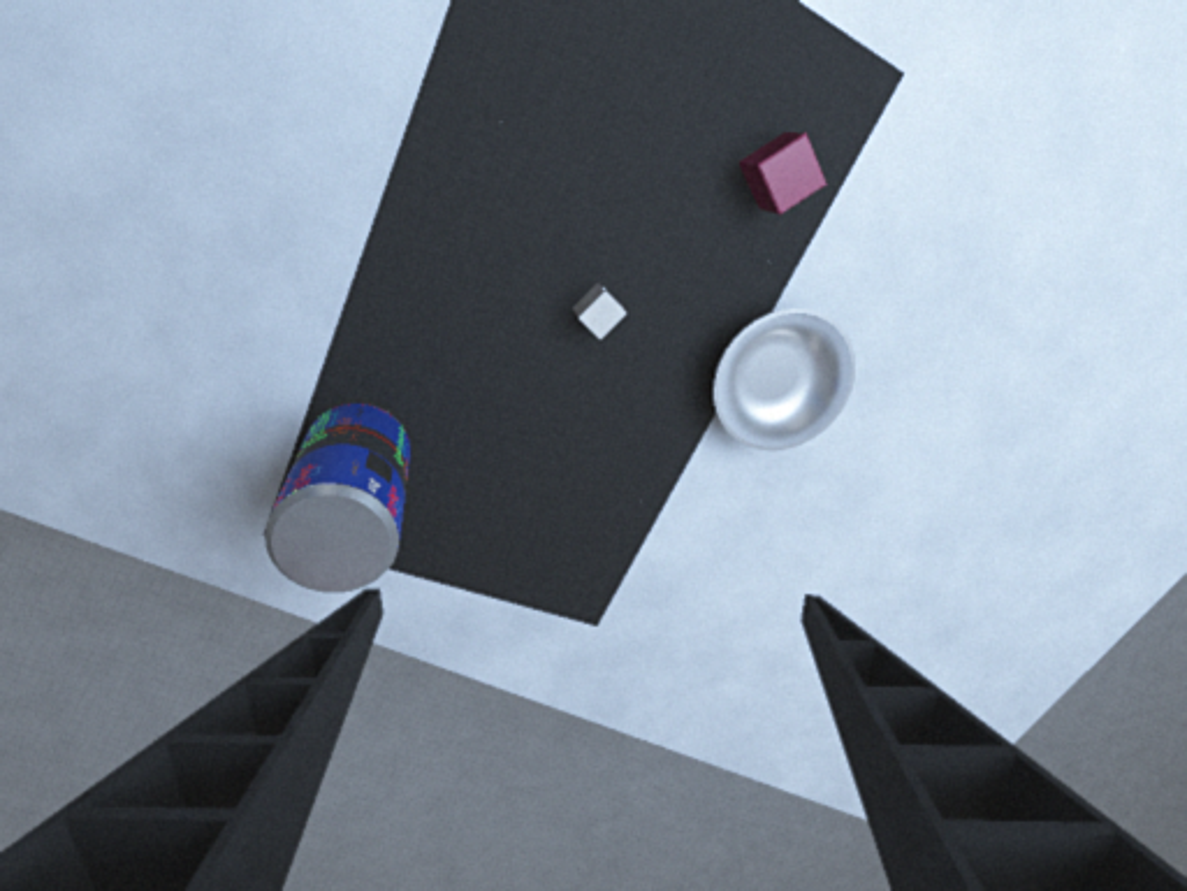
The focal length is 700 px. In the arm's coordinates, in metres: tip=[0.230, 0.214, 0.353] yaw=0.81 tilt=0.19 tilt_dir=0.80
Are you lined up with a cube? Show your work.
Cube: at (782, 172)
Spot straight below the gripper: (505, 307)
Gap right in the image ≈ 0.165 m
Gap up in the image ≈ 0.082 m
Image right, in the arm's axes = (cos(yaw), sin(yaw)) = (cos(0.81), sin(0.81)) = (0.689, 0.724)
Image up, in the arm's axes = (-sin(yaw), cos(yaw)) = (-0.724, 0.689)
Move = gap right * image right + gap up * image up = 0.165 * (0.689, 0.724) + 0.082 * (-0.724, 0.689) = (0.054, 0.176) m
Goal = tip + move = (0.230, 0.214) + (0.054, 0.176) = (0.284, 0.390) m
Distance to move = sqrt(0.054^2 + 0.176^2) = 0.184 m
Lined up (within 0.02 m)? 0.184 >= 0.02, so no
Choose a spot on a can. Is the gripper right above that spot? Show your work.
Can: at (341, 502)
Spot straight below the gripper: (505, 307)
Gap right in the image ≈ -0.093 m
Gap up in the image ≈ -0.066 m
Image right, in the arm's axes = (cos(yaw), sin(yaw)) = (cos(0.81), sin(0.81)) = (0.689, 0.724)
Image up, in the arm's axes = (-sin(yaw), cos(yaw)) = (-0.724, 0.689)
Move = gap right * image right + gap up * image up = -0.093 * (0.689, 0.724) + (-0.066) * (-0.724, 0.689) = (-0.016, -0.113) m
Goal = tip + move = (0.230, 0.214) + (-0.016, -0.113) = (0.214, 0.101) m
Distance to move = sqrt((-0.016)^2 + (-0.113)^2) = 0.114 m
Lined up (within 0.02 m)? 0.114 >= 0.02, so no
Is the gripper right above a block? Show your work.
Block: at (599, 312)
Spot straight below the gripper: (505, 307)
Gap right in the image ≈ 0.057 m
Gap up in the image ≈ 0.001 m
Image right, in the arm's axes = (cos(yaw), sin(yaw)) = (cos(0.81), sin(0.81)) = (0.689, 0.724)
Image up, in the arm's axes = (-sin(yaw), cos(yaw)) = (-0.724, 0.689)
Move = gap right * image right + gap up * image up = 0.057 * (0.689, 0.724) + 0.001 * (-0.724, 0.689) = (0.039, 0.042) m
Goal = tip + move = (0.230, 0.214) + (0.039, 0.042) = (0.269, 0.256) m
Distance to move = sqrt(0.039^2 + 0.042^2) = 0.057 m
Lined up (within 0.02 m)? 0.057 >= 0.02, so no
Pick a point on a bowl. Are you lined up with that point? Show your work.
Bowl: at (784, 379)
Spot straight below the gripper: (505, 307)
Gap right in the image ≈ 0.197 m
Gap up in the image ≈ -0.058 m
Image right, in the arm's axes = (cos(yaw), sin(yaw)) = (cos(0.81), sin(0.81)) = (0.689, 0.724)
Image up, in the arm's axes = (-sin(yaw), cos(yaw)) = (-0.724, 0.689)
Move = gap right * image right + gap up * image up = 0.197 * (0.689, 0.724) + (-0.058) * (-0.724, 0.689) = (0.178, 0.103) m
Goal = tip + move = (0.230, 0.214) + (0.178, 0.103) = (0.408, 0.317) m
Distance to move = sqrt(0.178^2 + 0.103^2) = 0.206 m
Lined up (within 0.02 m)? 0.206 >= 0.02, so no
